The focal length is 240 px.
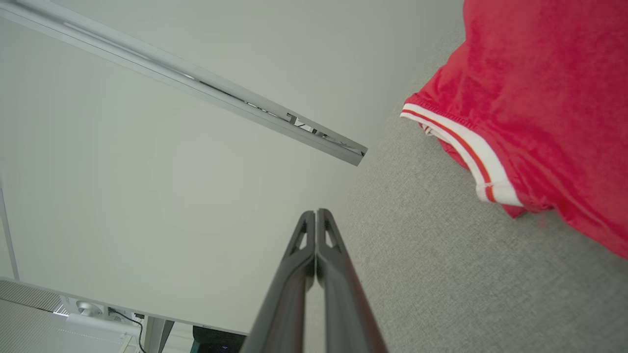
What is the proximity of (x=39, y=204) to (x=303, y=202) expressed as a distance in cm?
84.8

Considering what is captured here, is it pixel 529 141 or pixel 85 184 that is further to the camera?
pixel 85 184

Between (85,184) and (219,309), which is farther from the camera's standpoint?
(219,309)

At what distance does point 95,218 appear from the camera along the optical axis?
778 millimetres

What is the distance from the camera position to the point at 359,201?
0.334 meters

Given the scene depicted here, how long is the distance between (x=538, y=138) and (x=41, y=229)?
1.244m

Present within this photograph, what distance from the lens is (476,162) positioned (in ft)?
0.504

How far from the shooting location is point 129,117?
2.121 ft

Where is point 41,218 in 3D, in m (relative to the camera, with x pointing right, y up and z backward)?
(-0.901, -0.073, -0.764)

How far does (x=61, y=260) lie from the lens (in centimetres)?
84.7

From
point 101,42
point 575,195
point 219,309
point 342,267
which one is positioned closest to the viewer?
point 342,267

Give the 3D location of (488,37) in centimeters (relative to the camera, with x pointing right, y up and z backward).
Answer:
(12.4, 11.3, -16.6)

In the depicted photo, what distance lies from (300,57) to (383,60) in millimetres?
213

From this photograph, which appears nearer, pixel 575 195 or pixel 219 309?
pixel 575 195

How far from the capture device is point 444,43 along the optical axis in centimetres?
30.1

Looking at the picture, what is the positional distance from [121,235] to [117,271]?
18.1 cm

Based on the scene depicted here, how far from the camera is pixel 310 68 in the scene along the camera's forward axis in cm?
61.9

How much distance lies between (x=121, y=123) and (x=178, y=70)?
0.222 metres

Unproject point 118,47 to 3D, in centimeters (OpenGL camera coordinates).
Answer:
(-48.0, 36.8, -57.5)

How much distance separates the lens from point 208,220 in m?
0.807

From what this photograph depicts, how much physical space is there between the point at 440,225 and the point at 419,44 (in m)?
0.599

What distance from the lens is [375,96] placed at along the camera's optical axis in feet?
2.165

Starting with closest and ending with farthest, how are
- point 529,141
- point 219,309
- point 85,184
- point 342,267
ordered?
point 342,267
point 529,141
point 85,184
point 219,309
